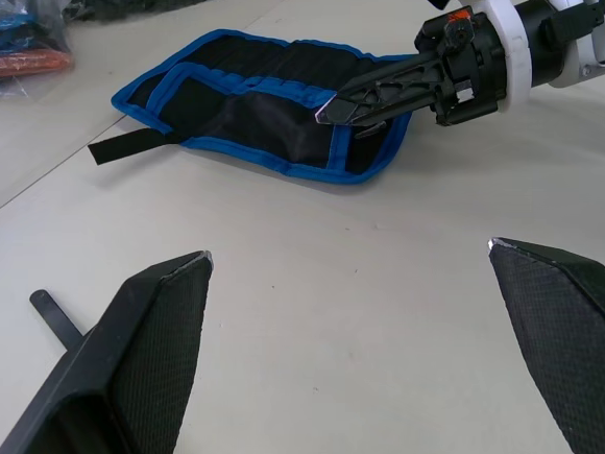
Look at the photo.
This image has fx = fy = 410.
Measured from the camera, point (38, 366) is 7.7 inches away.
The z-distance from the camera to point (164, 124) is 12.0 inches.
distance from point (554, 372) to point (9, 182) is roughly 12.9 inches
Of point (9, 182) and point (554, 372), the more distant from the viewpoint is point (9, 182).
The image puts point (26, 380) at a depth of 7.6 inches.
